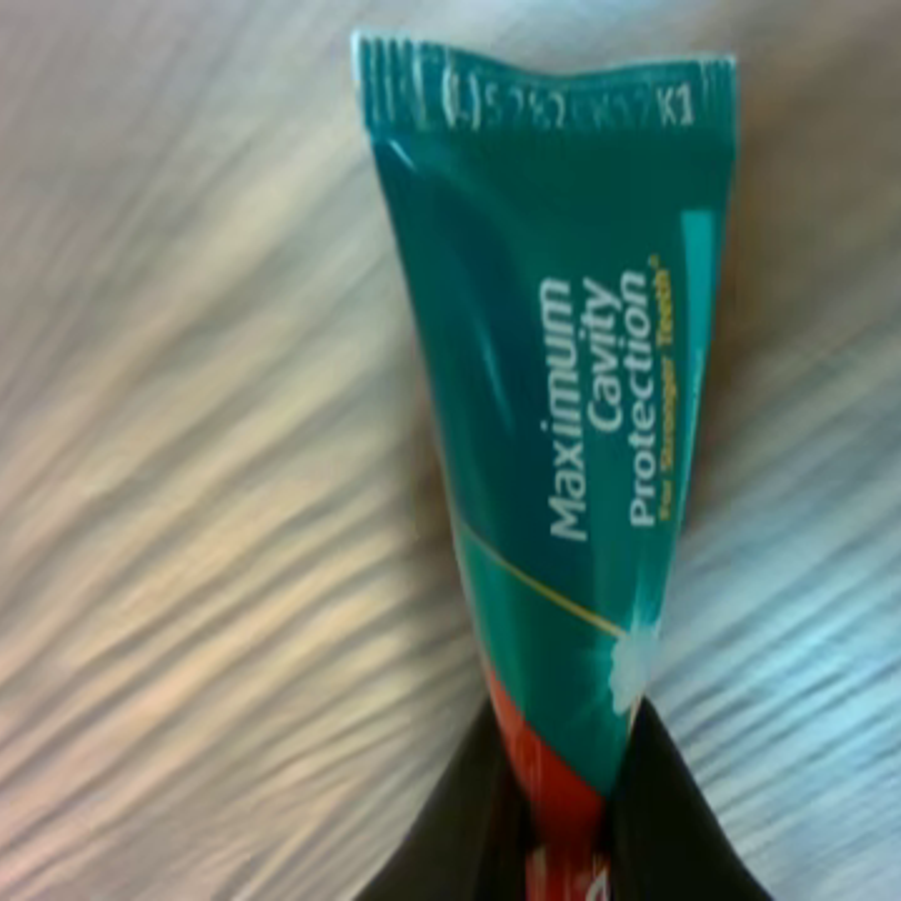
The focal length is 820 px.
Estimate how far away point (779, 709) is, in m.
0.11
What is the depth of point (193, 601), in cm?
11.7
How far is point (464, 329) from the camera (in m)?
0.07
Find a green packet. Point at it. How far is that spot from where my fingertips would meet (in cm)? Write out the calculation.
Where the fingertips would meet: at (561, 745), depth: about 9.5 cm
Green packet: at (556, 173), depth: about 7.3 cm
Ahead = object depth - fingertip depth = 7.3 - 9.5 = -2.2 cm
Right of the fingertips: about 0.0 cm
Down from the fingertips: about -5.9 cm
Total distance = sqrt(ahead^2 + right^2 + down^2) = sqrt((-2.2)^2 + 0.0^2 + (-5.9)^2) = 6.3 cm
